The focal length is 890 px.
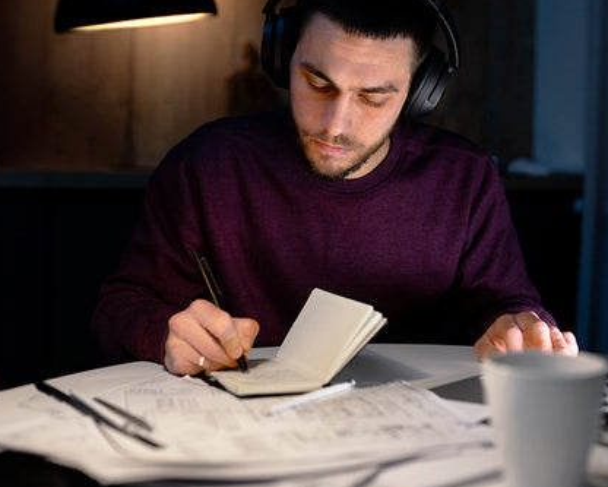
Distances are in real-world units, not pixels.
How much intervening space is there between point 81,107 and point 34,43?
0.24m

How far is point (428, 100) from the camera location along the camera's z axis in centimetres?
140

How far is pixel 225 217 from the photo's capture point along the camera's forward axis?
1.45 metres

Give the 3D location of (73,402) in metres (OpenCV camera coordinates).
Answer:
(-0.20, 0.14, 0.79)

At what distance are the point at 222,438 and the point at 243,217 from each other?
80cm

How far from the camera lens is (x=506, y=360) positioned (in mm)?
622

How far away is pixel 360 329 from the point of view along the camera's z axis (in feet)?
3.07

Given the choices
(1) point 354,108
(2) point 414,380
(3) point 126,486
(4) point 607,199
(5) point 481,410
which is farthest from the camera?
(4) point 607,199

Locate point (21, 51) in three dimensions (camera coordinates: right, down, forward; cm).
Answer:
(-86, -58, 275)

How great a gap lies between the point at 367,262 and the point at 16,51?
1729 mm

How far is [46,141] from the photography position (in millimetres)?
2813

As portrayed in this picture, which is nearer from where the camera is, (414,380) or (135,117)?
(414,380)

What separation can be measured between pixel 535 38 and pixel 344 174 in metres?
2.05

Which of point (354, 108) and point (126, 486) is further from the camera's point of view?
point (354, 108)

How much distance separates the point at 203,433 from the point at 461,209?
2.89ft

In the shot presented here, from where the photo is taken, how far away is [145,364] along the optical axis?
1048 millimetres

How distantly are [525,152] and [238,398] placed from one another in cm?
264

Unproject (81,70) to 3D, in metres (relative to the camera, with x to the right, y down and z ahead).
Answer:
(-0.70, -0.54, 2.84)

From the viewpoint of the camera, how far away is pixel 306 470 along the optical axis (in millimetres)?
608

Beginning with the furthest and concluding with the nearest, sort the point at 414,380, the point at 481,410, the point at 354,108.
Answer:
the point at 354,108 → the point at 414,380 → the point at 481,410

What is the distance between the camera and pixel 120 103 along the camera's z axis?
9.58 ft

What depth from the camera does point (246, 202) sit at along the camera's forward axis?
1.47 meters

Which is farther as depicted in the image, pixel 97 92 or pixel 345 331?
pixel 97 92
